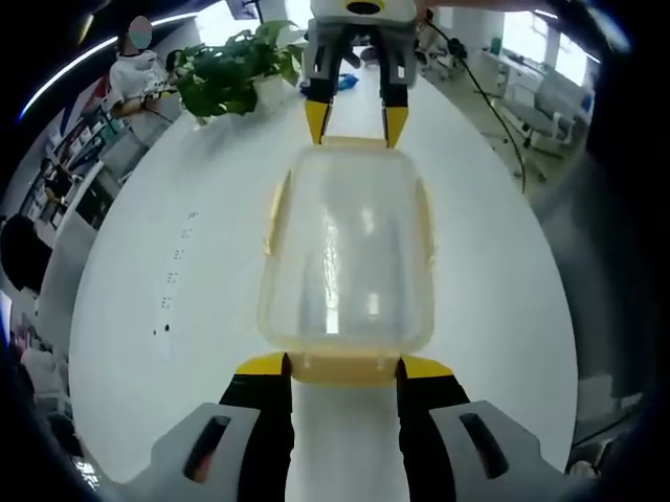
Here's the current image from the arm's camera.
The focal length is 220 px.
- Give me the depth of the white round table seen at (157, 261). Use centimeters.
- 29.3 cm.
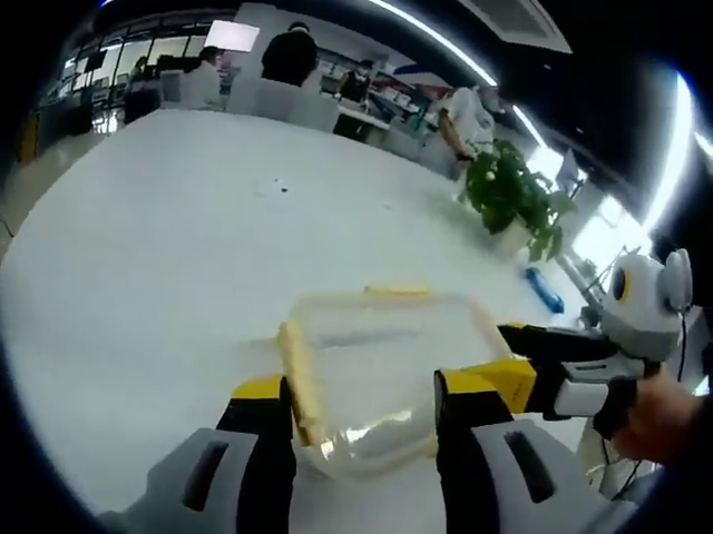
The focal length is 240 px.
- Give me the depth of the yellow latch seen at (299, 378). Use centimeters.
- 9.5 cm.
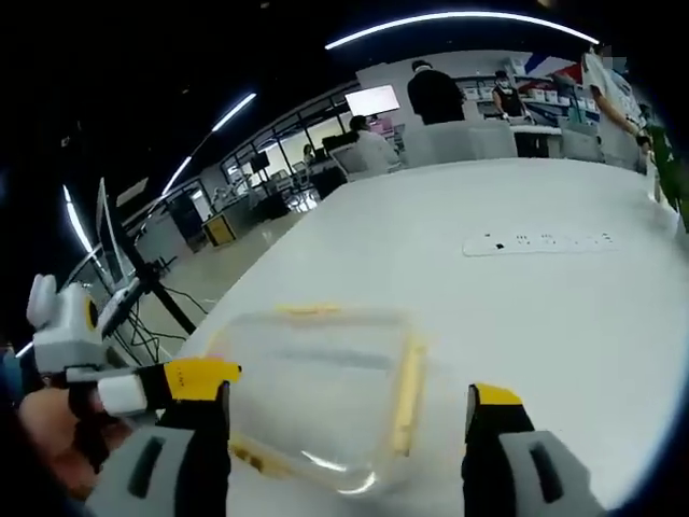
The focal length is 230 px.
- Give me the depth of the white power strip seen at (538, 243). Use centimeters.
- 21.7 cm.
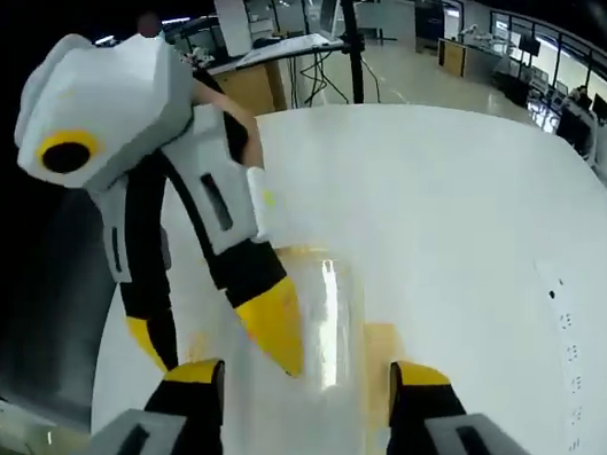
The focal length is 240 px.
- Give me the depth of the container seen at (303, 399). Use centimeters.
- 16.2 cm.
